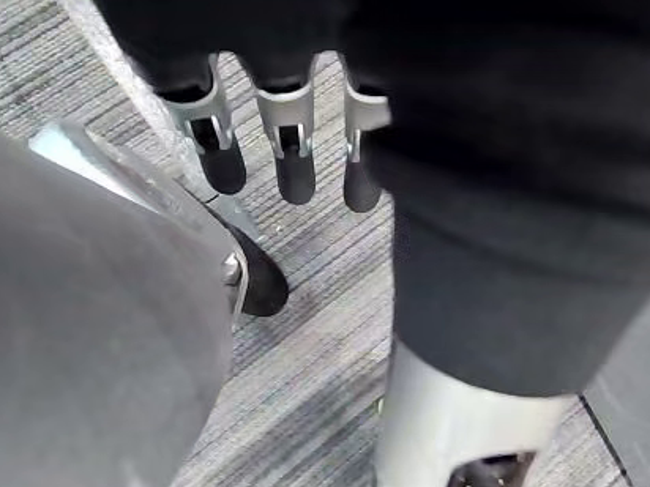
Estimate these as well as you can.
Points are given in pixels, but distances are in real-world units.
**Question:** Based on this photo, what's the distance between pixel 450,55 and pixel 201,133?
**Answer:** Roughly 10.2 centimetres in a straight line.

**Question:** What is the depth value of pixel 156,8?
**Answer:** Estimated at 8.3 centimetres.

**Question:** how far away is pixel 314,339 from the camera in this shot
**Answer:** Its depth is about 54.4 centimetres.

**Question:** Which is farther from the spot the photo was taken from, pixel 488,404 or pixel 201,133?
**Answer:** Pixel 201,133 lies farther out.

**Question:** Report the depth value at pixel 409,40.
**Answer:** 6.7 centimetres.

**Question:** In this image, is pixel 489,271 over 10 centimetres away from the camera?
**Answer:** nope

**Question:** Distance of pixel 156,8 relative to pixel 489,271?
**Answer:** Roughly 6.8 centimetres in a straight line.

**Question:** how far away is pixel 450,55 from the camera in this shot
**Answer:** I'd say 6.4 centimetres.

